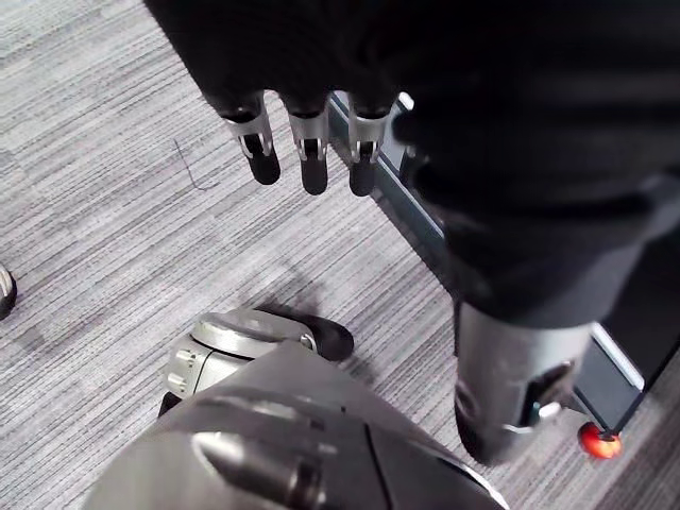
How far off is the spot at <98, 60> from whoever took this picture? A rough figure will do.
23 in
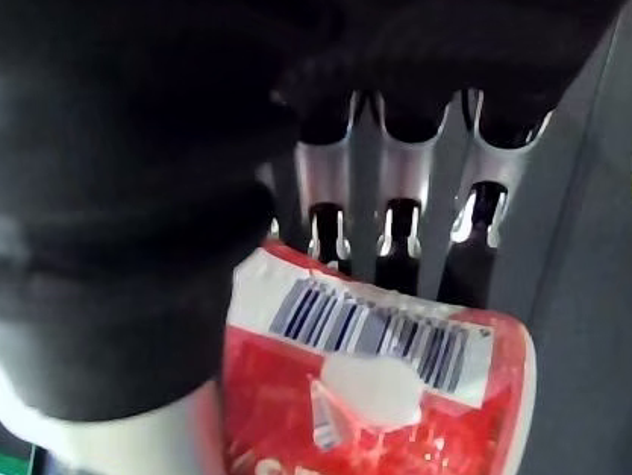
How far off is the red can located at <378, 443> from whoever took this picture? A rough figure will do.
3 in
